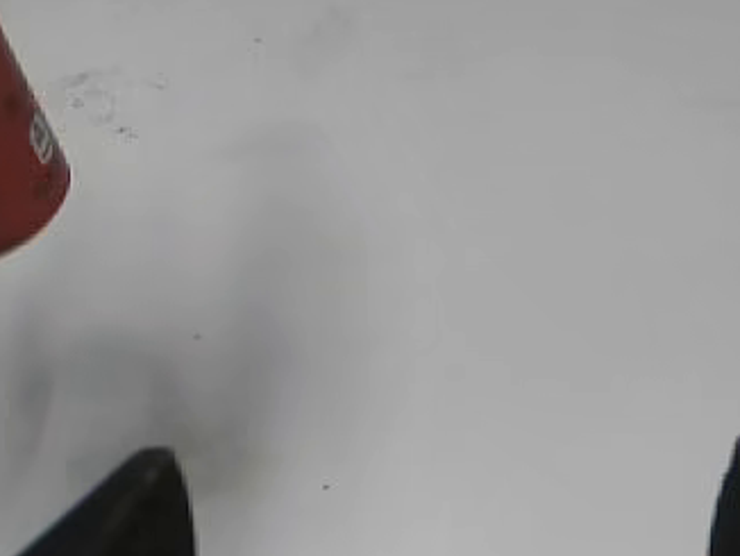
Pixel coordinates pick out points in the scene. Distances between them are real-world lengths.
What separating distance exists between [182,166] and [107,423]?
0.12 meters

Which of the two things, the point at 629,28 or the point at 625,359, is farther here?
the point at 629,28

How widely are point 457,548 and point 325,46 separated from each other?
0.819ft

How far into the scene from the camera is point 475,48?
0.49m

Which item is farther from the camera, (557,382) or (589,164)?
(589,164)

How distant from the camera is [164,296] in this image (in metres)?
0.43

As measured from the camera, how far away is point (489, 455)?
36.7 centimetres

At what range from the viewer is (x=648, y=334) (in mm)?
387

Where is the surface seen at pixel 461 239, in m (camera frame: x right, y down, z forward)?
(0.035, -0.015, 0.427)

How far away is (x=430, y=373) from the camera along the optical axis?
0.39m

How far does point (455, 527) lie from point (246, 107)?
0.22 m

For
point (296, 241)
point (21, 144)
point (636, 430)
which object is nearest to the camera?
point (21, 144)

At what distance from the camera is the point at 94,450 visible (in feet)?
1.27

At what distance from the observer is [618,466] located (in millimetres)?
357

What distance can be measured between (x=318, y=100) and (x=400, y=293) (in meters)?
0.11

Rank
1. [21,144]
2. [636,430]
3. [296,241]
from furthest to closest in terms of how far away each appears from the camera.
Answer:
[296,241], [636,430], [21,144]

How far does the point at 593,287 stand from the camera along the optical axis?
1.324 ft

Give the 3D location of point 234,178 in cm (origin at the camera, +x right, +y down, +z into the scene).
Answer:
(-5.4, -4.1, 46.1)

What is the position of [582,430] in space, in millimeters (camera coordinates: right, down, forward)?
(71, 51, 367)

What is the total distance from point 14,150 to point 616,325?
0.674ft

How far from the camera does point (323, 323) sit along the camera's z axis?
16.14 inches

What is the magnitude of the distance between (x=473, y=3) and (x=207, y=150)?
0.14 metres

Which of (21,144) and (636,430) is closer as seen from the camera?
(21,144)
